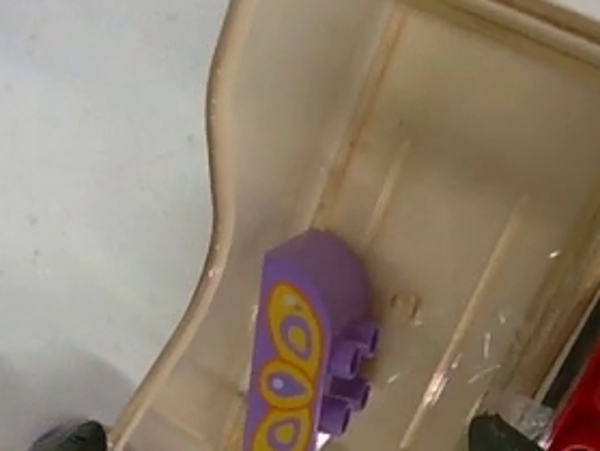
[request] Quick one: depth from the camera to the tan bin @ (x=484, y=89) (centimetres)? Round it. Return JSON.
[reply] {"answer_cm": 20}
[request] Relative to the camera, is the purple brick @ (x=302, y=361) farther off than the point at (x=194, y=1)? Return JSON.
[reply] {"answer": false}
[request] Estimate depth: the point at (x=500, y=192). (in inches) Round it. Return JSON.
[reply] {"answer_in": 8}
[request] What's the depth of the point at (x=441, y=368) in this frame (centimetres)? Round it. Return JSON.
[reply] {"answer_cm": 22}
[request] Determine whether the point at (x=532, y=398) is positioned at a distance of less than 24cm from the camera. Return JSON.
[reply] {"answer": true}
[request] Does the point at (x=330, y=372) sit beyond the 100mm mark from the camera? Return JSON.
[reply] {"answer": true}
